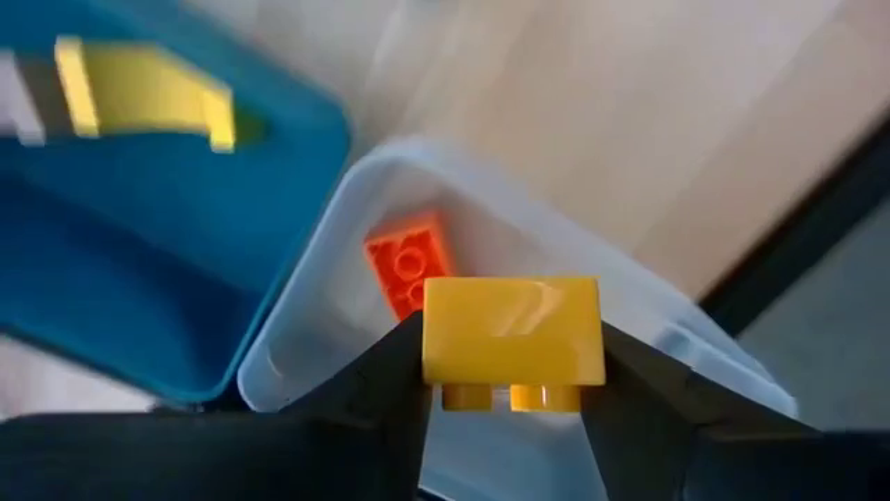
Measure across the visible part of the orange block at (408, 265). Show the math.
Physical span: about 3.5 cm
Edges: (378, 279), (447, 247)
Span in pixels = sqrt((447 - 378)^2 + (279 - 247)^2) = 76 px
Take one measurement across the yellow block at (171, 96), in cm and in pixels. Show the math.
Physical span: about 5.9 cm
Edges: (63, 84), (231, 103)
Span in pixels = sqrt((231 - 63)^2 + (103 - 84)^2) = 169 px
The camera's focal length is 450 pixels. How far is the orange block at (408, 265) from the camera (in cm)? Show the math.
Depth = focal length * physical span / span in pixels = 450 * 3.5 / 76 = 20.7 cm
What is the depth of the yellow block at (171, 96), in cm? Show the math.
Depth = focal length * physical span / span in pixels = 450 * 5.9 / 169 = 15.7 cm
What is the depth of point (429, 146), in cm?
19.3
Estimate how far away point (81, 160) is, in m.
0.205
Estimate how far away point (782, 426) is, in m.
0.056
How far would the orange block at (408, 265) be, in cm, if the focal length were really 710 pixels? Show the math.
Depth = focal length * physical span / span in pixels = 710 * 3.5 / 76 = 32.7 cm
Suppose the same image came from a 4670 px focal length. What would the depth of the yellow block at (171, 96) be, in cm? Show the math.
Depth = focal length * physical span / span in pixels = 4670 * 5.9 / 169 = 163.0 cm
